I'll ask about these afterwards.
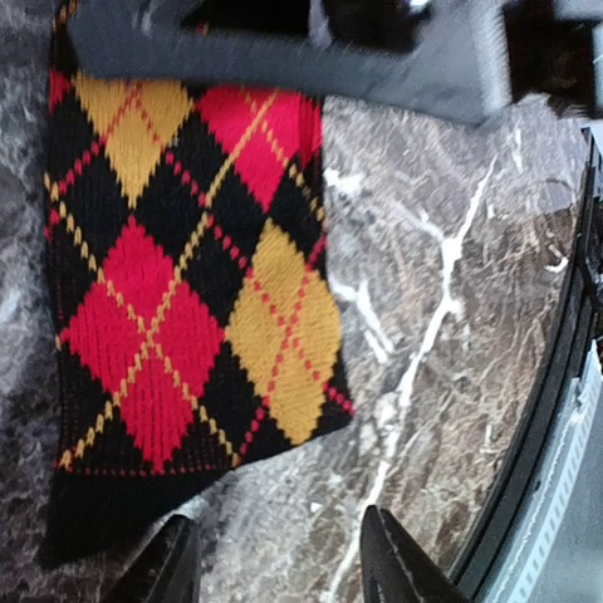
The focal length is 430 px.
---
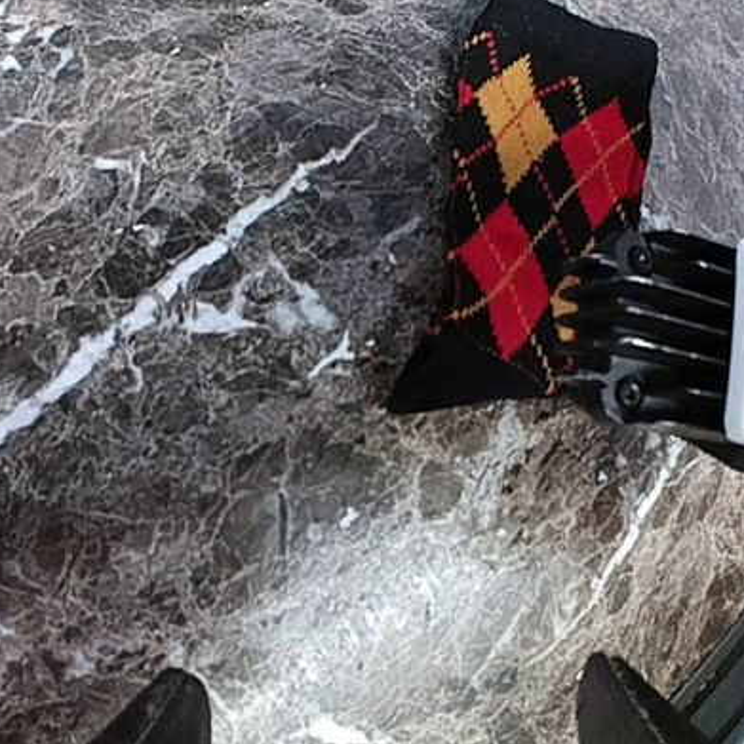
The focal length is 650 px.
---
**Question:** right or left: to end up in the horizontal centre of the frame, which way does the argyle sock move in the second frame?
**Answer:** left

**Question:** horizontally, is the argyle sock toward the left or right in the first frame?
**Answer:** left

